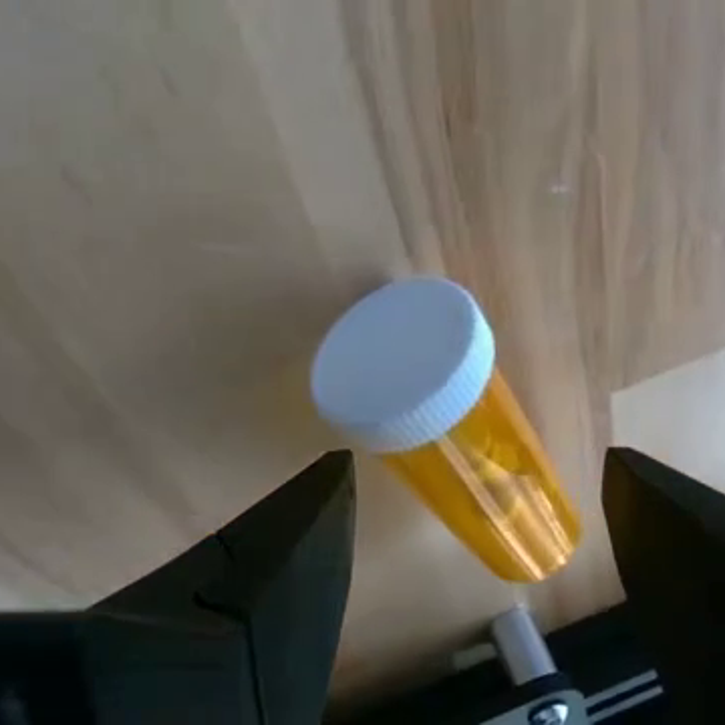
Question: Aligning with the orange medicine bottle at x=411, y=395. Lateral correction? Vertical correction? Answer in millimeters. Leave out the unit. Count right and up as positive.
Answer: (-13, 21)

